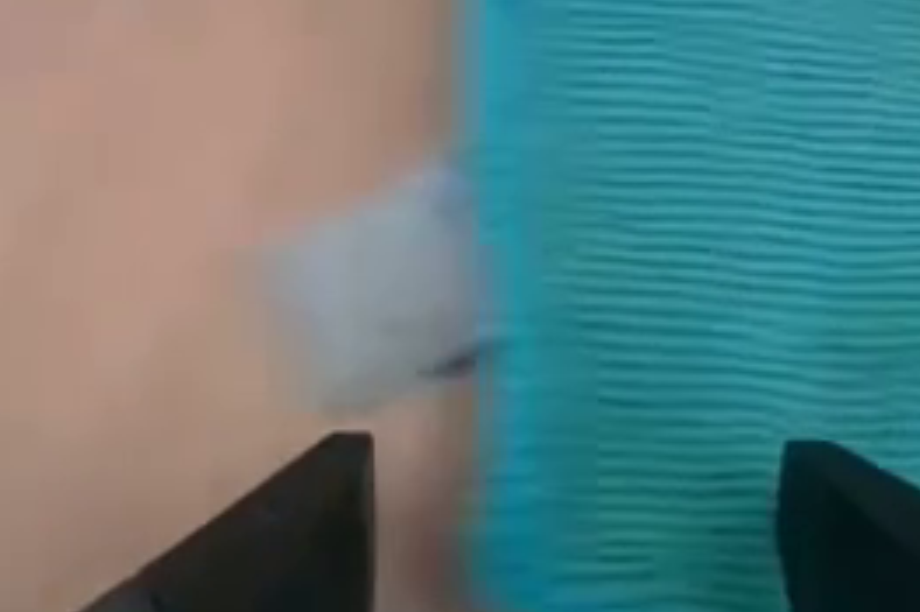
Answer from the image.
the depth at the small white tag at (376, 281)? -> That's 11.7 centimetres.
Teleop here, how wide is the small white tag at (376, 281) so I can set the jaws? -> About 2.3 centimetres.
